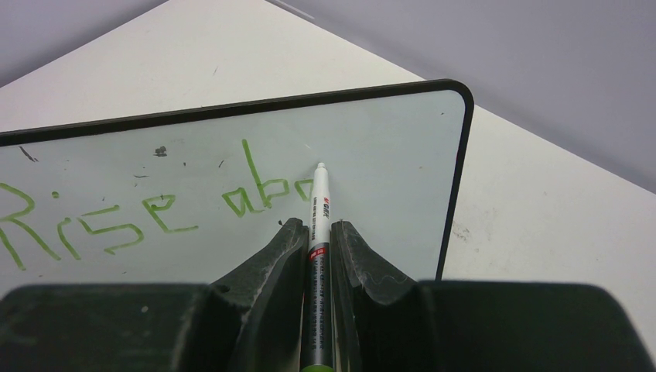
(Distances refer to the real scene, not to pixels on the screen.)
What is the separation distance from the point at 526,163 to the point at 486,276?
0.580 ft

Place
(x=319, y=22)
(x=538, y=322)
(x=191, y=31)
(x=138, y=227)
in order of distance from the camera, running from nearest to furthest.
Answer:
1. (x=538, y=322)
2. (x=138, y=227)
3. (x=191, y=31)
4. (x=319, y=22)

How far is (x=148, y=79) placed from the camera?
0.465m

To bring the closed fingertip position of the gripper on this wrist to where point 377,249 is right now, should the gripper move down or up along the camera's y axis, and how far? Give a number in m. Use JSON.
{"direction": "down", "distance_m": 0.027}

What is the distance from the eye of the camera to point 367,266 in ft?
0.291

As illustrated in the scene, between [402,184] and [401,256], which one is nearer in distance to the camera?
[402,184]

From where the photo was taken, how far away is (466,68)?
49.3 cm

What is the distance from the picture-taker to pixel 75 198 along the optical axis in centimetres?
17.2

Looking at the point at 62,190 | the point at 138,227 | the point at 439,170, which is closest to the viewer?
the point at 62,190

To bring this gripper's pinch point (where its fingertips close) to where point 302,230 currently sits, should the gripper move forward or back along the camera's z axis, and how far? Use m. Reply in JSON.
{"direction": "back", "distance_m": 0.023}

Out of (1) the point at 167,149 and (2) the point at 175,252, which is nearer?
(1) the point at 167,149

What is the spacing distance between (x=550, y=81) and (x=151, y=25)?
59.2cm

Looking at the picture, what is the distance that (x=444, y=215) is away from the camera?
0.758 ft

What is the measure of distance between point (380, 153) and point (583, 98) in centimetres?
38.0

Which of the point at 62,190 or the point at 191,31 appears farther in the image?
the point at 191,31

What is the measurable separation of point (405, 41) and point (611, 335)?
1.821ft

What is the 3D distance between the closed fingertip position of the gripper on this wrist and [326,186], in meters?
0.033

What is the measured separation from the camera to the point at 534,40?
0.413 meters

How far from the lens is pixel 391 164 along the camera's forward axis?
0.679ft

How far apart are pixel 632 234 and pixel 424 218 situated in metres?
0.333

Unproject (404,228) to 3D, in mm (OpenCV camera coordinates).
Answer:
(55, 30, 233)

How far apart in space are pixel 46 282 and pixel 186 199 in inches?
3.84

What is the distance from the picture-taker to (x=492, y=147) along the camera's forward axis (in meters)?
0.443

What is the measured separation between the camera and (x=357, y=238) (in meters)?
0.114

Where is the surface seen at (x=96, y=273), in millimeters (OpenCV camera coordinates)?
(-137, 53, 199)

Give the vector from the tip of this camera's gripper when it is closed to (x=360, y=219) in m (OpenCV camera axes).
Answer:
(0.026, 0.005, 0.074)

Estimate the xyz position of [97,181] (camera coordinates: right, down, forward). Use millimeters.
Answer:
(-117, -2, 171)
